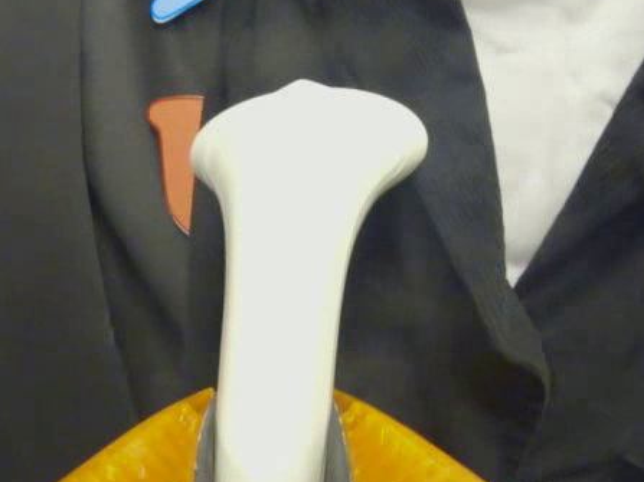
Say how far the white inner garment near (553, 102) is from the spot at (140, 52).
around 82.0 centimetres
Which is farther from the spot the photo was taken from, the white inner garment near (553, 102) or the spot at (159, 206)?
the spot at (159, 206)
If I'm looking through this camera, how far away is the spot at (140, 52)?
around 77.8 centimetres
